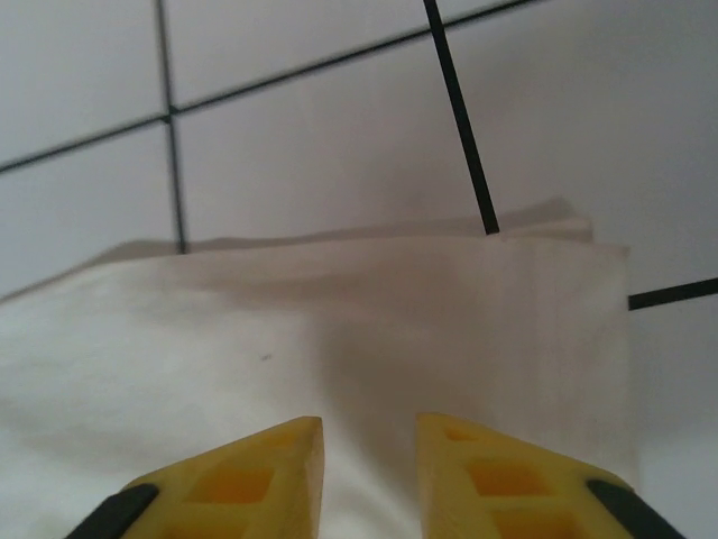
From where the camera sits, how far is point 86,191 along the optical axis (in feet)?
0.54

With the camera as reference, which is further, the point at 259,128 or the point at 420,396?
the point at 259,128

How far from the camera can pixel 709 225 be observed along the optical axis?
11.6 centimetres

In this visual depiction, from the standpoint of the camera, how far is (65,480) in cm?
14.3

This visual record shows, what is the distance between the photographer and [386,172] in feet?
0.46

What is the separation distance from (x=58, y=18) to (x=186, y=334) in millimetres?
149

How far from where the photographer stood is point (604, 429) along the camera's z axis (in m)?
0.11

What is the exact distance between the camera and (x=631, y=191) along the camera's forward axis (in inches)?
4.81

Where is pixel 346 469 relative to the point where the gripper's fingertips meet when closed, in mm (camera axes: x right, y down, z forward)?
(-6, 21, 32)

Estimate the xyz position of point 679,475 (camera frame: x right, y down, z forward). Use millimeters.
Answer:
(79, 49, 107)

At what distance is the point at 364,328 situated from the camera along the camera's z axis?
0.431 ft

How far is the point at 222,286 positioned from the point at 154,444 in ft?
0.18

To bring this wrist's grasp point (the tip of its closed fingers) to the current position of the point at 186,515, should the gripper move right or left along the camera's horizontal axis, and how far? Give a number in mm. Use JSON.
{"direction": "left", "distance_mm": 25}

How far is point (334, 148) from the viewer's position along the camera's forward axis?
0.474 feet

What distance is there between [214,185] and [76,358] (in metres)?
0.08

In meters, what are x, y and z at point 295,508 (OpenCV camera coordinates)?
(-0.009, 0.033, 0.063)

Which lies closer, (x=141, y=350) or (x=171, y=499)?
(x=171, y=499)

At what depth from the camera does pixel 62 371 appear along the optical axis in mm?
151

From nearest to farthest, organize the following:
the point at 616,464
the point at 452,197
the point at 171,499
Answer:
the point at 171,499
the point at 616,464
the point at 452,197

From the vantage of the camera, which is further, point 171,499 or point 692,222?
point 692,222

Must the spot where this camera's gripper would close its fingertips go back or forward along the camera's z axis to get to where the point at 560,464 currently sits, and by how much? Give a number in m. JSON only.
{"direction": "back", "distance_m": 0.026}

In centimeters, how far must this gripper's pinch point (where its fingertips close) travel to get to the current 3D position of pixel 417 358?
3.8

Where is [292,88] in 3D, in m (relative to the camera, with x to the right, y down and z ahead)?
(-0.023, -0.064, 0.152)

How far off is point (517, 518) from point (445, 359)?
6.8 cm

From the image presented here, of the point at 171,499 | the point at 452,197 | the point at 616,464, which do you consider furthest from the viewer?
the point at 452,197

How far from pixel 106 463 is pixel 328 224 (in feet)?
0.34

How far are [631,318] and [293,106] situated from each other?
12.2 centimetres
